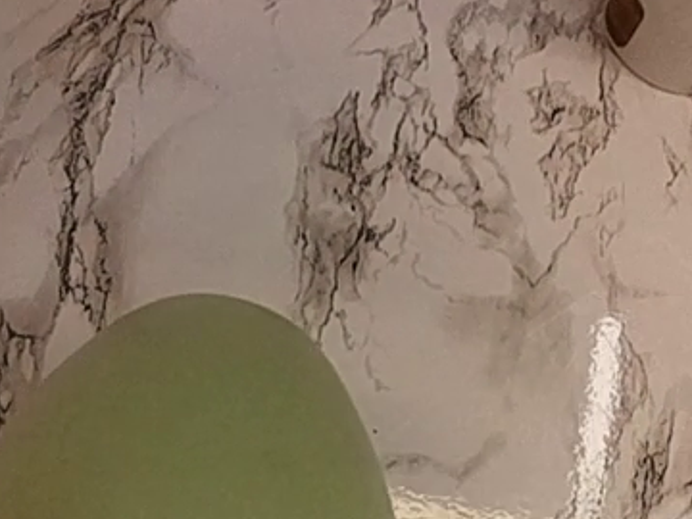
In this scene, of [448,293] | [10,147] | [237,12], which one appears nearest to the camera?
[448,293]

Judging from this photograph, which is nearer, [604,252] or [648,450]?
[648,450]

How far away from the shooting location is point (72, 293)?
0.24 metres

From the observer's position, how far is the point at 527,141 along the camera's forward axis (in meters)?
0.27

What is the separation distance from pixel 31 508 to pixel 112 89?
24.2 cm

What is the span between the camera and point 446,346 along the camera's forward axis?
0.782 feet

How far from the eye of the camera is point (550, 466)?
223 mm

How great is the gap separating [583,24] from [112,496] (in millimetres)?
303

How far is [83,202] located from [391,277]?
132mm

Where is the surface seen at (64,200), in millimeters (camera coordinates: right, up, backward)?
(-119, 27, -258)

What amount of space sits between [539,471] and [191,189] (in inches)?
6.89

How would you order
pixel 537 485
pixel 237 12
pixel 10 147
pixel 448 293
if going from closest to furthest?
pixel 537 485 → pixel 448 293 → pixel 10 147 → pixel 237 12

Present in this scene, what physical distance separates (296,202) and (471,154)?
7.5 centimetres

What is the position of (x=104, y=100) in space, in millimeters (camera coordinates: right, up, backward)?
(-109, 73, -276)

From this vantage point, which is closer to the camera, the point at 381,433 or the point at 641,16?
the point at 381,433

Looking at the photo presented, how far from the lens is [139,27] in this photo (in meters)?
0.29

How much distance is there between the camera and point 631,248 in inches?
9.97

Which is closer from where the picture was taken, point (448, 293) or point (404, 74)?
point (448, 293)

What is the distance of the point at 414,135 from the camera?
269 millimetres

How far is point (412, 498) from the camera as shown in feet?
0.72

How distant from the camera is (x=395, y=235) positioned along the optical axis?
25.3 cm

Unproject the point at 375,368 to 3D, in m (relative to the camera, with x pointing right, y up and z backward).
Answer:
(0.011, -0.040, -0.235)

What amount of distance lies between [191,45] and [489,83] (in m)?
0.14
